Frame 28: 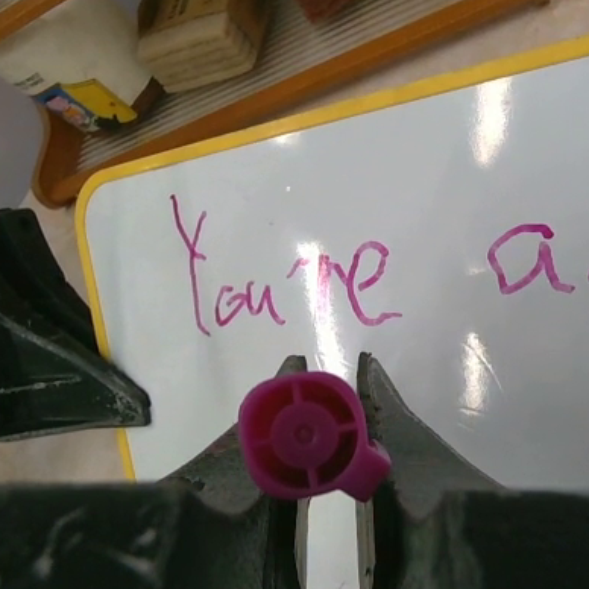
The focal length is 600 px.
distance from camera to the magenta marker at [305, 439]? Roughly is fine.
0.08 metres
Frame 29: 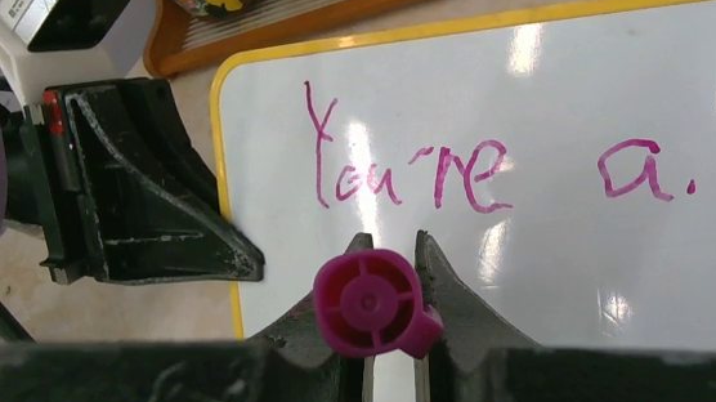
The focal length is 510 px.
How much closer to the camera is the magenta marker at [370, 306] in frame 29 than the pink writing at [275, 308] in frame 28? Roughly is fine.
0.15 metres
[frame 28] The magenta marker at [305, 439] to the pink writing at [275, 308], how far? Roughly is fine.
0.15 metres
